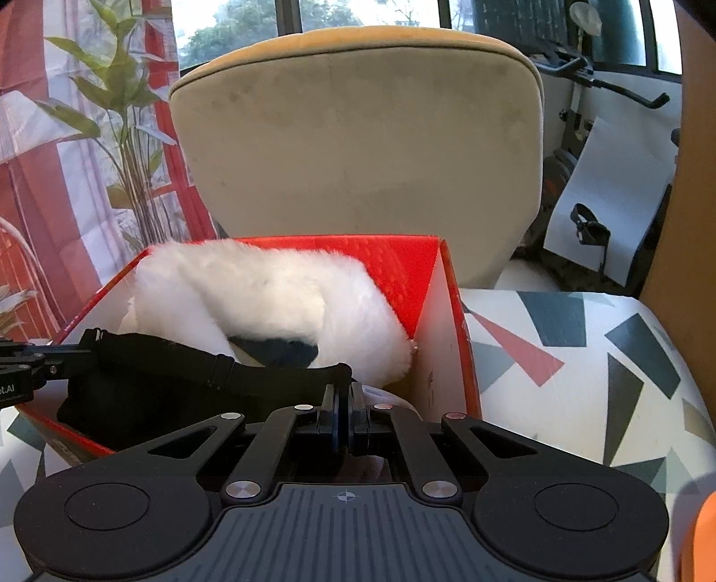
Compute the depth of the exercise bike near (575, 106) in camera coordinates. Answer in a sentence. From the lens, the exercise bike near (575, 106) is about 84.2 centimetres away.
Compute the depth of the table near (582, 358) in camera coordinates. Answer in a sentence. From the lens, the table near (582, 358) is about 30.9 centimetres away.
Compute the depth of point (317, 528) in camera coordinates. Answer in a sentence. From the lens, point (317, 528) is about 4.7 centimetres away.
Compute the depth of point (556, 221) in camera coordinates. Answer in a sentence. From the lens, point (556, 221) is about 90.0 centimetres away.
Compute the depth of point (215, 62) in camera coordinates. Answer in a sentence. From the lens, point (215, 62) is about 24.6 centimetres away.
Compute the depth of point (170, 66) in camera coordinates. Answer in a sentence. From the lens, point (170, 66) is about 57.7 centimetres away.
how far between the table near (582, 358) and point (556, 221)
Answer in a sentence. The real-world distance between the table near (582, 358) and point (556, 221) is approximately 80.8 centimetres.
